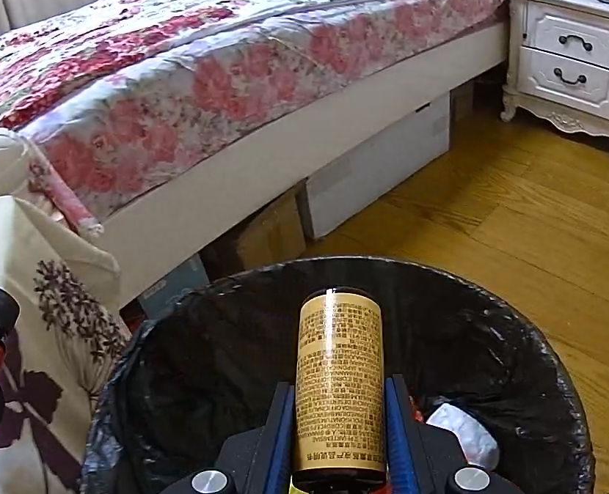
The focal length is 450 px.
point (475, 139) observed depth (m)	1.52
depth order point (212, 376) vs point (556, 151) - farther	point (556, 151)
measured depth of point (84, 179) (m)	0.63
